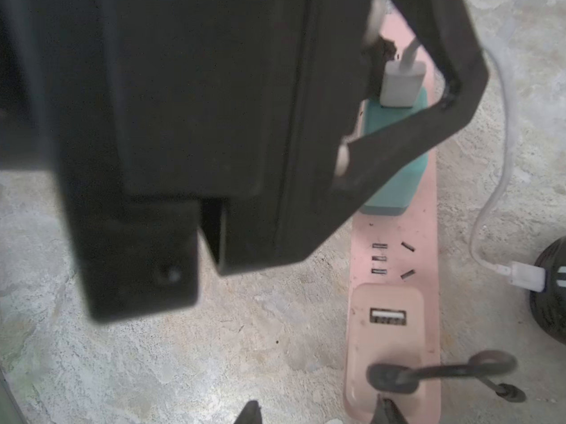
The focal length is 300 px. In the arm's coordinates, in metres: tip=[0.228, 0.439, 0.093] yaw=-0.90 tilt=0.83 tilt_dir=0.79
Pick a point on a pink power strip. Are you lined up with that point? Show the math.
Pink power strip: pixel (392, 323)
Going straight down, the gripper lands at: (336, 391)
Error right in the image ≈ 0.023 m
Error up in the image ≈ 0.026 m
Image right, in the arm's axes = (cos(yaw), sin(yaw)) = (cos(-0.90), sin(-0.90)) = (0.622, -0.783)
Image up, in the arm's axes = (-sin(yaw), cos(yaw)) = (0.783, 0.622)
Move = error right × image right + error up × image up = 0.023 × (0.622, -0.783) + 0.026 × (0.783, 0.622) = (0.035, -0.002) m
Target = tip + move = (0.228, 0.439) + (0.035, -0.002) = (0.263, 0.437) m
Distance to move = √(0.035² + (-0.002)²) = 0.035 m
Lined up (within 0.02 m)? 0.035 ≥ 0.02, so no
